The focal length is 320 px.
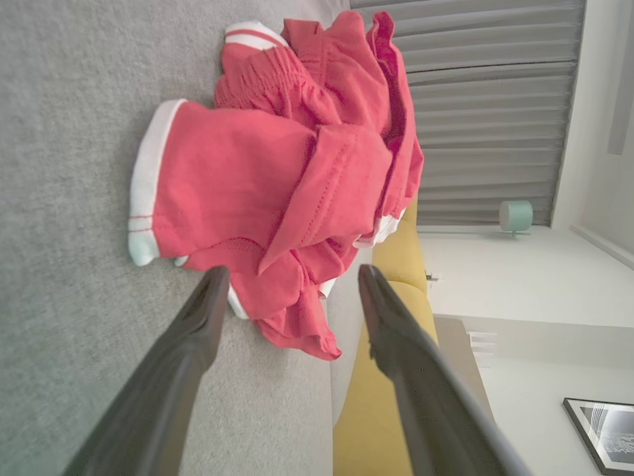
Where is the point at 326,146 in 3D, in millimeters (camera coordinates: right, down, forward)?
(3, -34, 122)

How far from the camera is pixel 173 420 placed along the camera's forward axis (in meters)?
0.060

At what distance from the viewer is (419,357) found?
0.072 metres

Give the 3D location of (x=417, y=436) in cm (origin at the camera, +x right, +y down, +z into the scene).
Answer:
(2.0, 4.0, 6.4)

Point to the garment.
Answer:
(279,178)

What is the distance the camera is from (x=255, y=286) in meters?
0.147

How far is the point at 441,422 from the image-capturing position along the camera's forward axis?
0.059m

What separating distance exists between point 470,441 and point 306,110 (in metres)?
0.127

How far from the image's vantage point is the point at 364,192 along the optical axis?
5.33 inches

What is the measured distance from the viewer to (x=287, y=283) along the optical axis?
0.493 feet

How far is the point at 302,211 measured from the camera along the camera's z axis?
0.405 feet

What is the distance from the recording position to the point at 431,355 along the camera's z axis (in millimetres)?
71
